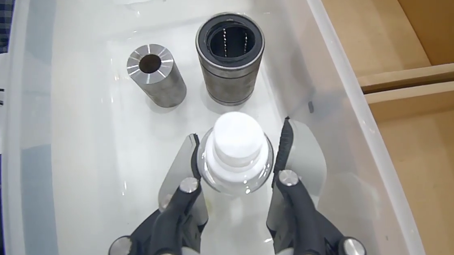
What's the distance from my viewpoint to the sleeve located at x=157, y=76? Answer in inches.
It's about 6.1 in away.
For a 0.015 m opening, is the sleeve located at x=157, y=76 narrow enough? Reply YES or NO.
NO.
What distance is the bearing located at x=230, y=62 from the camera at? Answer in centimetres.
13.9 cm.
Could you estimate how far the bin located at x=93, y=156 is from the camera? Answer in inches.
Somewhere near 7.3 in.
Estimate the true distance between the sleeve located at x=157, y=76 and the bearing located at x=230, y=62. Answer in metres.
Somewhere around 0.062 m.
